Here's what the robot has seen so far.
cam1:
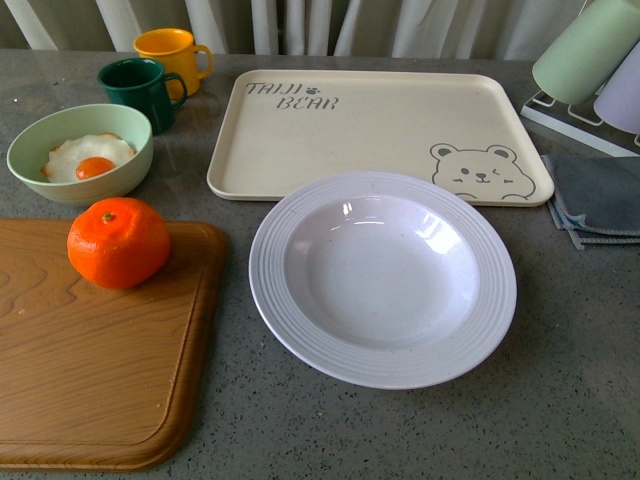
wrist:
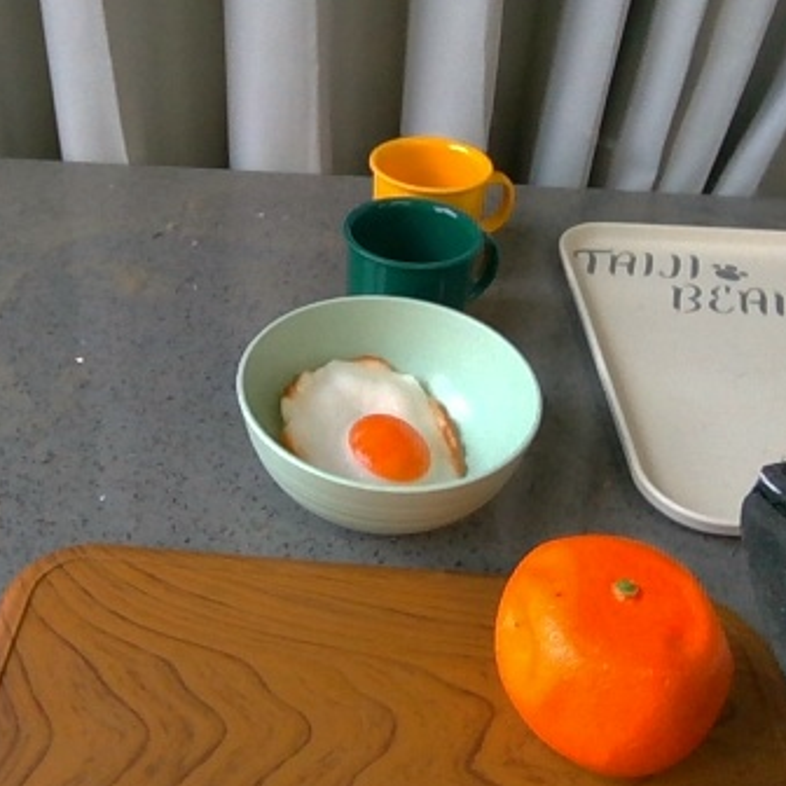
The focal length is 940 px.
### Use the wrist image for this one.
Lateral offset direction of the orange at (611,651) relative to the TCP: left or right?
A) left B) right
B

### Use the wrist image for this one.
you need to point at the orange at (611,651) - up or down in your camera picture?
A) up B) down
B

